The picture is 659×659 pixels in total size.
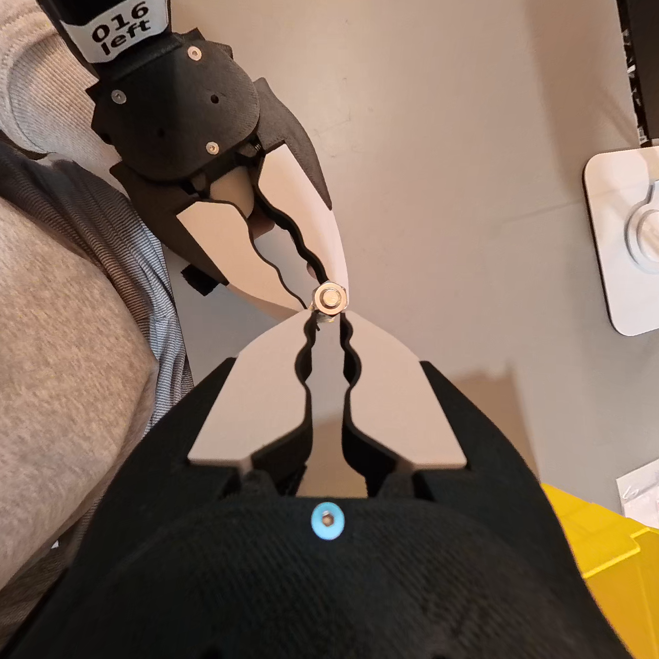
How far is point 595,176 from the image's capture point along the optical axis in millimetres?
338

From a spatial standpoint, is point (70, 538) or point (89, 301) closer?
point (89, 301)

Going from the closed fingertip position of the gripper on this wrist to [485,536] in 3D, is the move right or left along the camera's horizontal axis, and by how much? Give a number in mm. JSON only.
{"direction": "right", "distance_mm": 28}

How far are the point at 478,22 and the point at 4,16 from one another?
41.9cm

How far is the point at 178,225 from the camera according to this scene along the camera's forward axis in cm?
13.8

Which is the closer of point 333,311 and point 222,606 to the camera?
point 222,606

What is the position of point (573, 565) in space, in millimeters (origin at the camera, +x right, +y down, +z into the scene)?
(43, 42, 49)

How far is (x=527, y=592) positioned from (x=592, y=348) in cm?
41.6

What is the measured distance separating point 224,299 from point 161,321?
0.124 metres

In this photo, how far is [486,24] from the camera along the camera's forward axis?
0.314 m

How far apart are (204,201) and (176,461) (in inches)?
4.91

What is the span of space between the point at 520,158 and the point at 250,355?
1.298ft

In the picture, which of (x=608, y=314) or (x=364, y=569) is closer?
(x=364, y=569)

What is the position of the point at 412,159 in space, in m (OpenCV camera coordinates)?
(0.088, -0.182, 0.296)

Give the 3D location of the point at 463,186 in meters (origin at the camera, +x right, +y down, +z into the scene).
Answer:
(0.149, -0.159, 0.307)

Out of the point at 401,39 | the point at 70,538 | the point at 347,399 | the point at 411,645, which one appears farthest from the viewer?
the point at 401,39

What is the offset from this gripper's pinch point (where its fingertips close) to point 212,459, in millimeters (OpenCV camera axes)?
(-27, 37, -81)

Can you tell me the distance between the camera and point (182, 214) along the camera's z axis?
0.138m

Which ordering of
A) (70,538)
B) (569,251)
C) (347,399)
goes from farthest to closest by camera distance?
(569,251)
(70,538)
(347,399)

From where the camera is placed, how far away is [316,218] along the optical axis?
0.502ft

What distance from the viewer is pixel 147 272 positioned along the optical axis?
1.016 ft

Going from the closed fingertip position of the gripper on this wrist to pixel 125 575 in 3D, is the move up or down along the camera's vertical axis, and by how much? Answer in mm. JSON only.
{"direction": "down", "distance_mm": 46}

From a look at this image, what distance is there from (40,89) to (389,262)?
0.271 meters

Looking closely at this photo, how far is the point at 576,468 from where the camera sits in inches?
13.06

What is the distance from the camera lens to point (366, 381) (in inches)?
3.46

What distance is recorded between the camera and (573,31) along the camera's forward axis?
336 millimetres

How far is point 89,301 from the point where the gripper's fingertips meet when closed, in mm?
217
